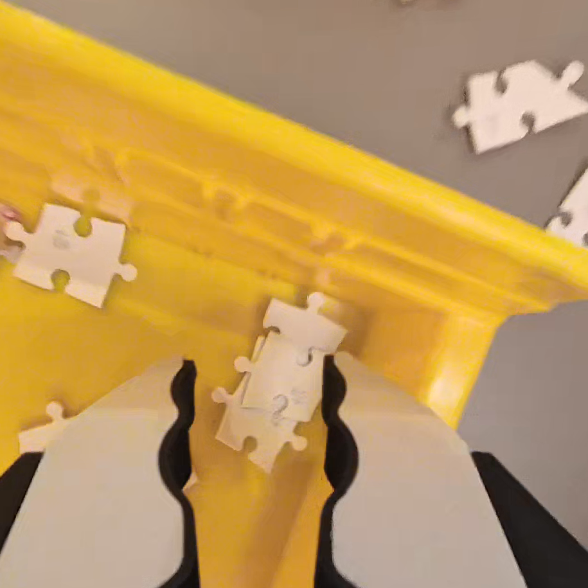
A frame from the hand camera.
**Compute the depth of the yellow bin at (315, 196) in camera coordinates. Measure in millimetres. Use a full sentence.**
From the viewpoint of this photo, the yellow bin at (315, 196) is 92 mm away.

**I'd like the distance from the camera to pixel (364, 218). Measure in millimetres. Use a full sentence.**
The photo places pixel (364, 218) at a depth of 95 mm.

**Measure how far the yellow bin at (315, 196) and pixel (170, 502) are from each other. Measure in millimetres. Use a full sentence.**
Measured point to point, the yellow bin at (315, 196) and pixel (170, 502) are 56 mm apart.

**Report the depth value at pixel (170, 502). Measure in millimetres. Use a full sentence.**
In camera coordinates, pixel (170, 502) has a depth of 76 mm.

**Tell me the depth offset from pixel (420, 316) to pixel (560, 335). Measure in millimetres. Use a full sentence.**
The depth of pixel (560, 335) minus the depth of pixel (420, 316) comes out to 51 mm.

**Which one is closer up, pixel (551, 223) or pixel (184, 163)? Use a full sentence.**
Comparing pixel (551, 223) with pixel (184, 163), the nearer to the camera is pixel (184, 163).

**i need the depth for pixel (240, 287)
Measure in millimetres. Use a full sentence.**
By my estimate, pixel (240, 287) is 178 mm from the camera.

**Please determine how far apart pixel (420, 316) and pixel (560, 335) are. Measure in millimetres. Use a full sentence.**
Measured point to point, pixel (420, 316) and pixel (560, 335) are 83 mm apart.

